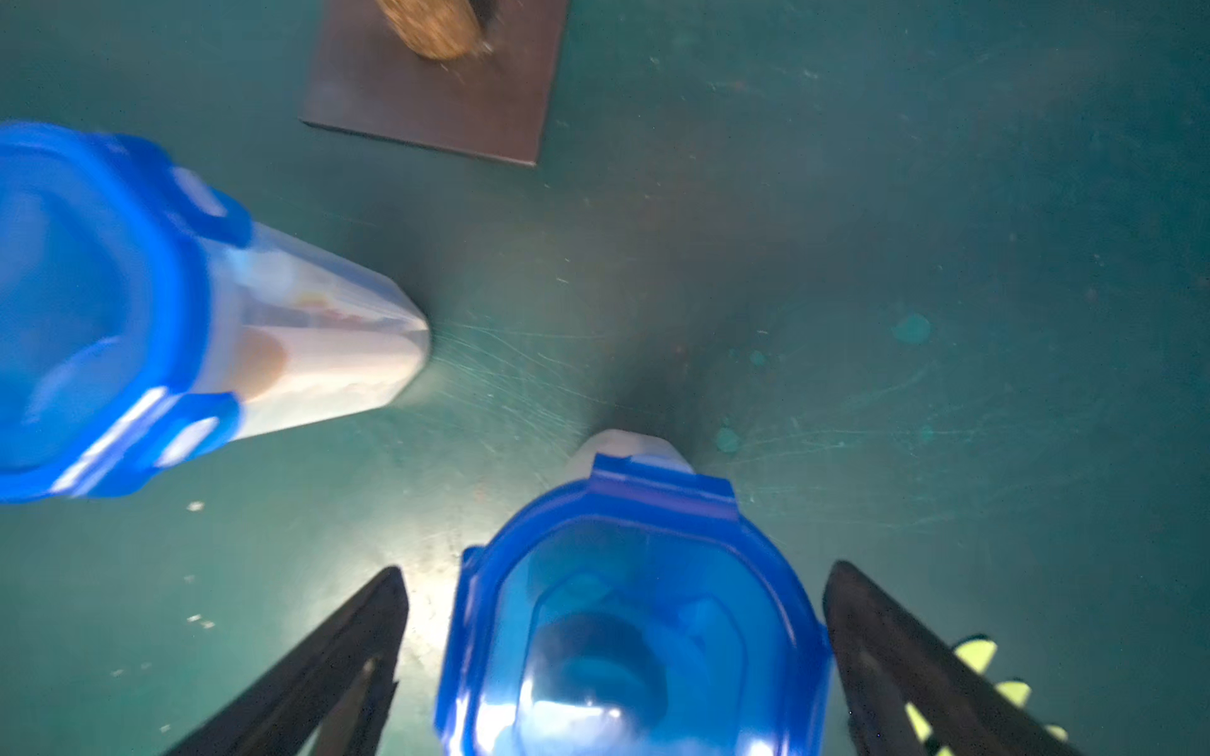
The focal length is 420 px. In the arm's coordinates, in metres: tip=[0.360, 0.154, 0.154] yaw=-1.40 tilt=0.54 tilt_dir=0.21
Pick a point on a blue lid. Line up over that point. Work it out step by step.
Blue lid: pixel (636, 631)
Spot straight below the gripper: (608, 596)
Gap right in the image ≈ 0.006 m
Gap up in the image ≈ -0.004 m
Image right, in the arm's axes = (cos(yaw), sin(yaw)) = (cos(-1.40), sin(-1.40)) = (0.170, -0.985)
Image up, in the arm's axes = (-sin(yaw), cos(yaw)) = (0.985, 0.170)
Move = gap right × image right + gap up × image up = 0.006 × (0.170, -0.985) + (-0.004) × (0.985, 0.170) = (-0.003, -0.007) m
New position = tip + move = (0.360, 0.154) + (-0.003, -0.007) = (0.357, 0.147) m
Distance to move = √((-0.003)² + (-0.007)²) = 0.008 m
Lined up before moving (within 0.02 m)? 0.008 < 0.02, so yes
